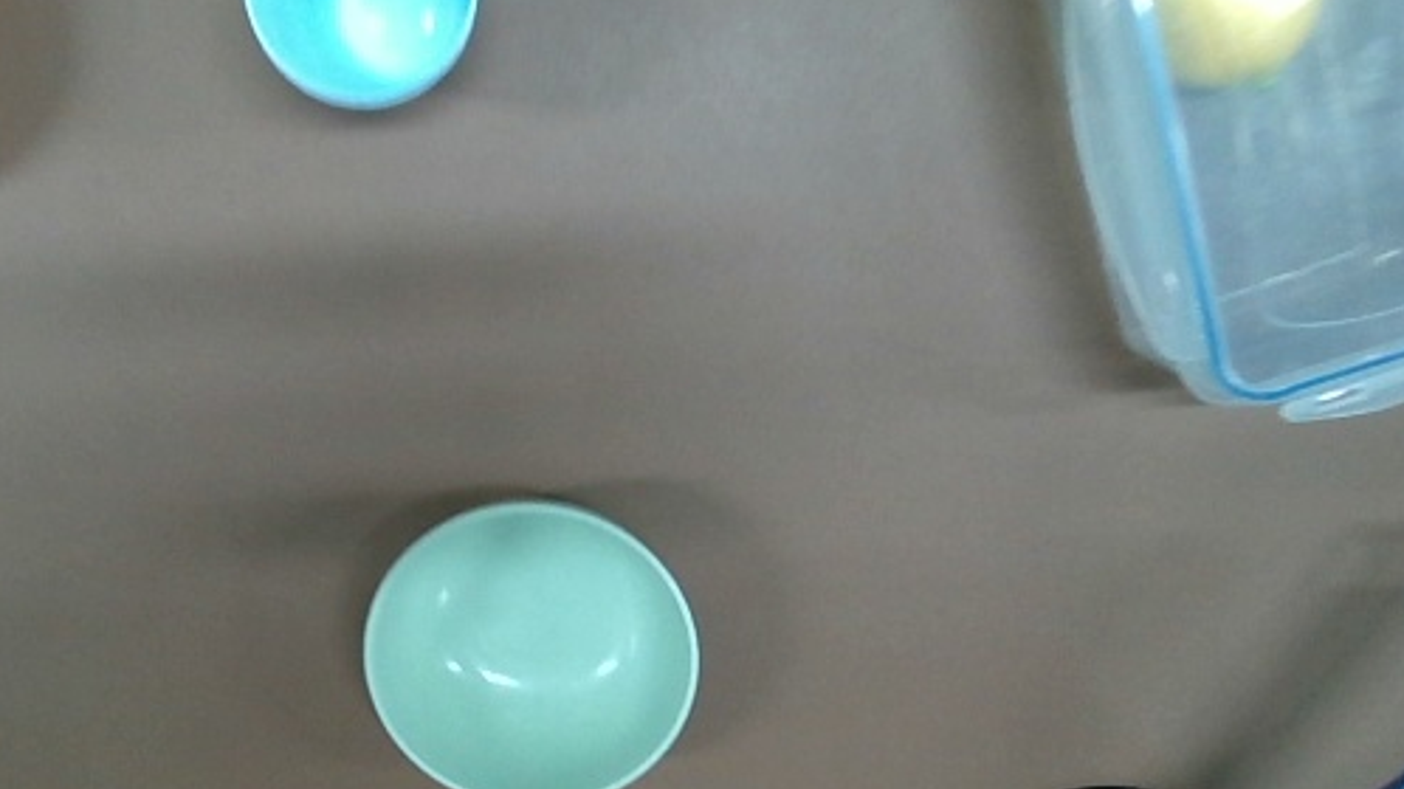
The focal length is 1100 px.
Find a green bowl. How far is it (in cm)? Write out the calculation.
Pixel: (534, 646)
Opposite edges: (416, 541), (645, 770)
Span in pixels = √((645 − 416)² + (770 − 541)²) = 324 px
Actual span ≈ 13.5 cm
Distance from the camera = focal length × actual span ÷ span in pixels = 1100 × 13.5 ÷ 324 = 45.8 cm
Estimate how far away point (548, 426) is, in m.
0.469
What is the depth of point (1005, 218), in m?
0.439
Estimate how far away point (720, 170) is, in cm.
43.8
